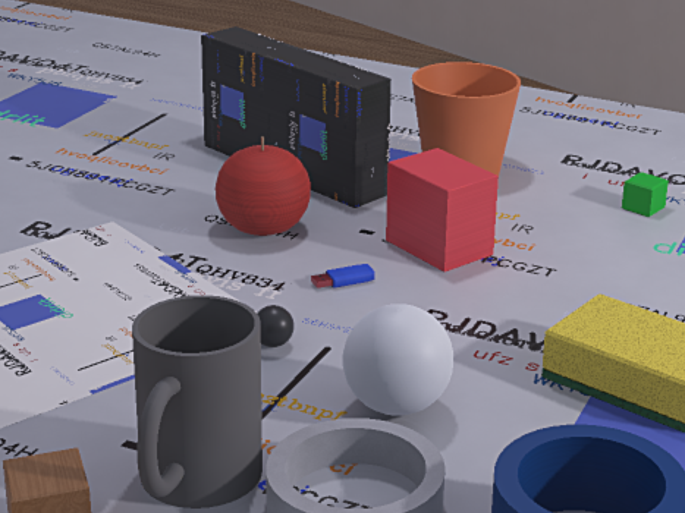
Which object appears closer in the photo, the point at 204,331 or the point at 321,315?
the point at 204,331

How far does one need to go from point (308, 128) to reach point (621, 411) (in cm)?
39.5

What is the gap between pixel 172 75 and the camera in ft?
4.657

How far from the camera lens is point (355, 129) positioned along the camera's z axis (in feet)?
3.624

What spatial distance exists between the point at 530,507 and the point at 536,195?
502 mm

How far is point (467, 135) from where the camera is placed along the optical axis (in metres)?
1.146

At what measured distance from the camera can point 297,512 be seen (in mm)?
738

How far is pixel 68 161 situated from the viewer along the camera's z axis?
1214 millimetres

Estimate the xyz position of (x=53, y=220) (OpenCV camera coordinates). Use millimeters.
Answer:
(-220, -28, 1108)

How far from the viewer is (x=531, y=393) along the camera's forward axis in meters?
0.884

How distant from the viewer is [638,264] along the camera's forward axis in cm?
104.9

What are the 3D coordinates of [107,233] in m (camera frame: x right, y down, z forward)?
(-0.176, -0.017, 1.087)

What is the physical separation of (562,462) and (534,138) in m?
0.568

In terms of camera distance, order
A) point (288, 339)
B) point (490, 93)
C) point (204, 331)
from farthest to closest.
point (490, 93), point (288, 339), point (204, 331)

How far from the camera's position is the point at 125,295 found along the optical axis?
0.998 m

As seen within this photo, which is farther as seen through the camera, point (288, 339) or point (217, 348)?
point (288, 339)

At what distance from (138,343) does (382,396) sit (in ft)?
0.511
